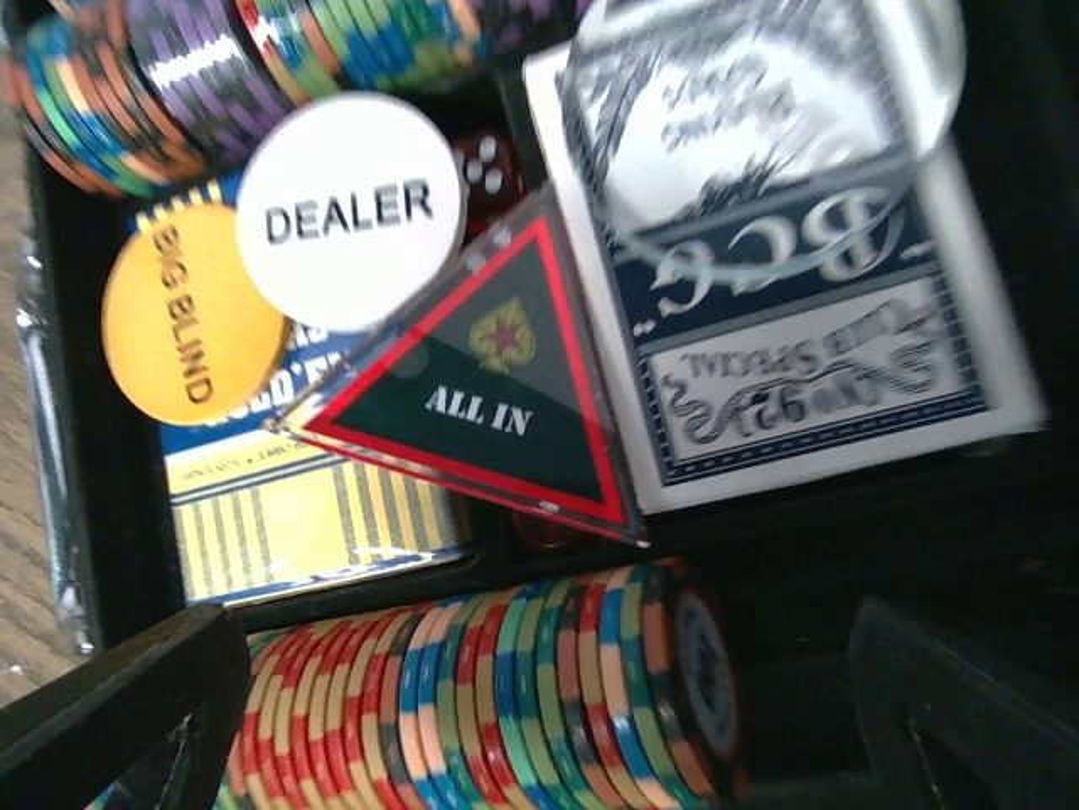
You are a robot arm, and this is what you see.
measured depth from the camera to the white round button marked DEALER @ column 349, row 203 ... 5.0 inches
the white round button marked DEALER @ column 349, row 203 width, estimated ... 1.8 inches
